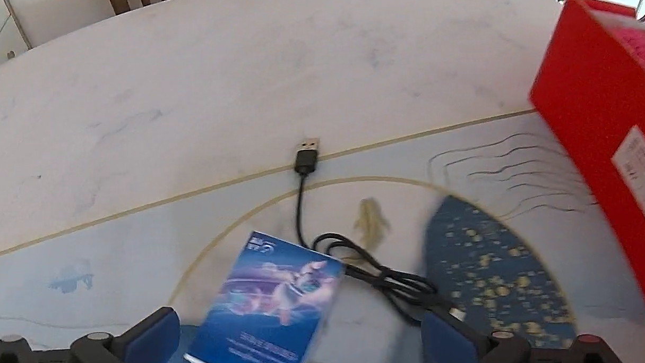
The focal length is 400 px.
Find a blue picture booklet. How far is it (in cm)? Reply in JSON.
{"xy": [268, 314], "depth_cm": 18.0}
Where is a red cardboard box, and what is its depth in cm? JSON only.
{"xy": [624, 182], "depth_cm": 20.2}
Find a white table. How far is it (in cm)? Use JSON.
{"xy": [199, 75], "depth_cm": 32.4}
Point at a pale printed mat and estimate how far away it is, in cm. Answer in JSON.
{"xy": [40, 288], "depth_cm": 22.3}
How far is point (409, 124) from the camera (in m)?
0.281
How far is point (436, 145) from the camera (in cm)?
26.9
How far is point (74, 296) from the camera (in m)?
0.220
